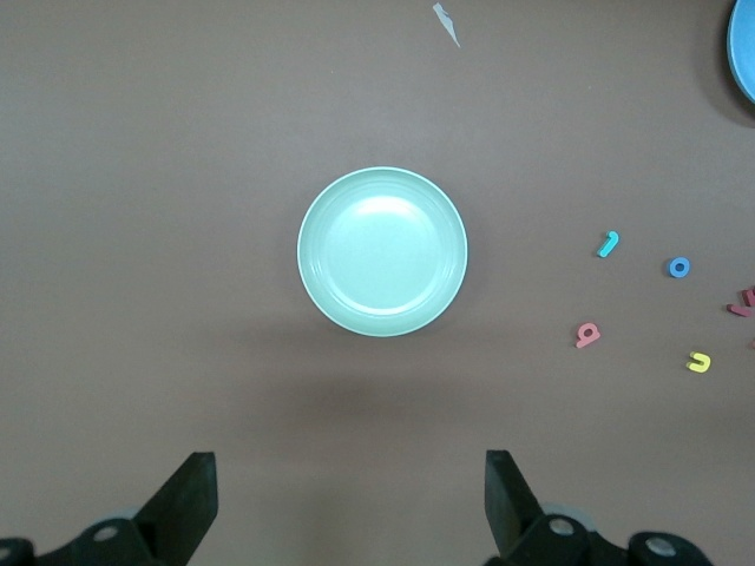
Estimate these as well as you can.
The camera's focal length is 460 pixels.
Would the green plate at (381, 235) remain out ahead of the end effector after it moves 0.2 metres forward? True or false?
True.
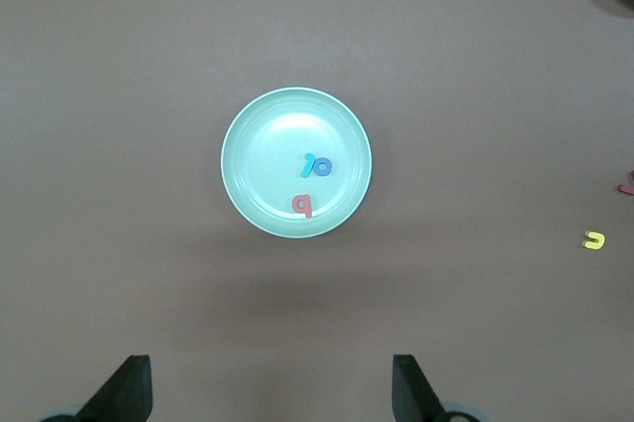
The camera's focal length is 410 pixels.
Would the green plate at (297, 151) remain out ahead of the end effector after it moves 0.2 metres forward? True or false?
True.
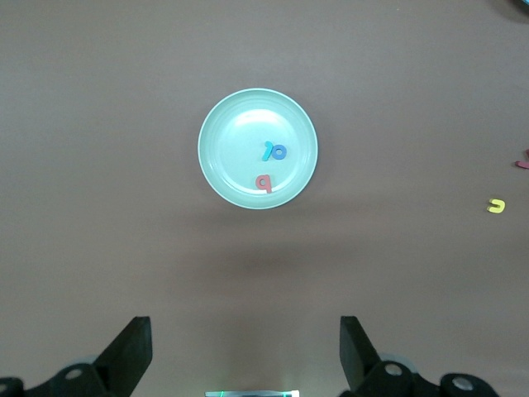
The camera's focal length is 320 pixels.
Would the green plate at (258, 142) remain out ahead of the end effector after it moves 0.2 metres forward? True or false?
True.
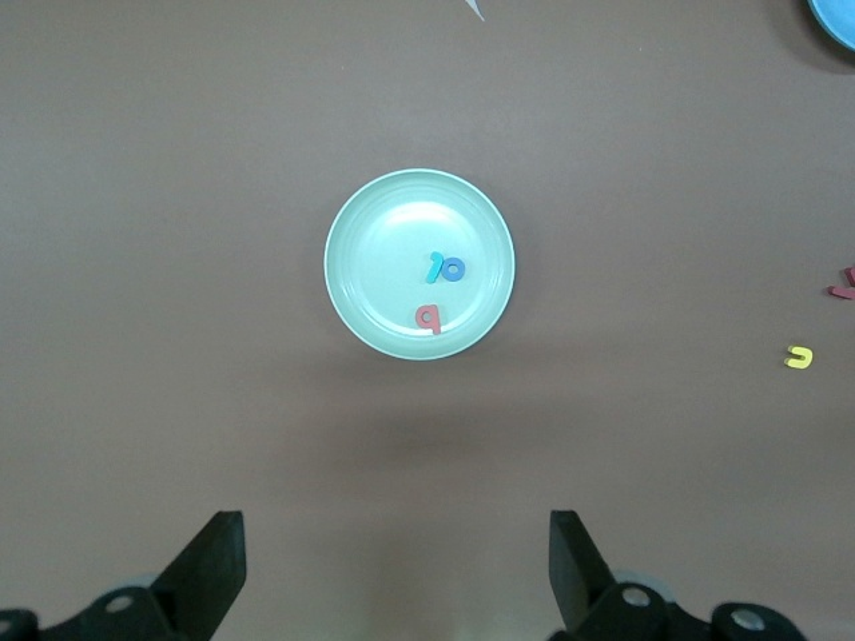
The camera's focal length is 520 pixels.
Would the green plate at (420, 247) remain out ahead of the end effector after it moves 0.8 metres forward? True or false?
False.
